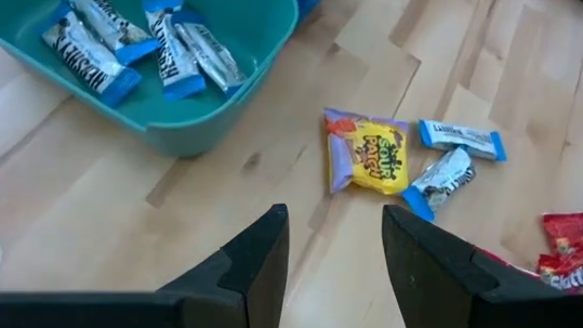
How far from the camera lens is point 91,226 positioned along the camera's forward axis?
235 millimetres

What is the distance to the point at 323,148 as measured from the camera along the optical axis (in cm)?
29.4

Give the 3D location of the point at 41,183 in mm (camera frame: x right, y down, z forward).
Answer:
(-167, 13, 239)

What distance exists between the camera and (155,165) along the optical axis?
259 millimetres

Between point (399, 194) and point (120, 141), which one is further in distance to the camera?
point (399, 194)

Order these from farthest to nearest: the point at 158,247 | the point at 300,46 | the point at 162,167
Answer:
the point at 300,46 > the point at 162,167 > the point at 158,247

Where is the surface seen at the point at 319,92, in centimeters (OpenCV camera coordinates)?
(2.6, -6.5, 31.6)

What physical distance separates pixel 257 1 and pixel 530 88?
0.318 metres

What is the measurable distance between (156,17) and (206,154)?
11.9 cm

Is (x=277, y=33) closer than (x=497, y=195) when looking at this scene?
Yes

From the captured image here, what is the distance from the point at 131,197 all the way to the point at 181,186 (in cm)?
3.4

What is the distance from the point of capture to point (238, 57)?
304 mm

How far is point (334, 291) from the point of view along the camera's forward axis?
9.89 inches

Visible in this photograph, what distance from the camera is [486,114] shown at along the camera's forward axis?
35.0 cm

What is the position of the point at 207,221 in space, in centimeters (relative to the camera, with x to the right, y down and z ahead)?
(-6.0, 4.1, 25.2)

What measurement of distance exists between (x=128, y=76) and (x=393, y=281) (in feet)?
0.801

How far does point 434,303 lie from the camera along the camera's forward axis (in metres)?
0.072

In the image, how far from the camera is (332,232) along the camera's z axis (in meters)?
0.268

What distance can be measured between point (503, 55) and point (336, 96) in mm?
226

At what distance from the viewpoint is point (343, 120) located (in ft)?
0.965

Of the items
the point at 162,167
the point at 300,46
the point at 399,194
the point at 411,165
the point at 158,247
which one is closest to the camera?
the point at 158,247

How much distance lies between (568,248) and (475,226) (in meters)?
0.089
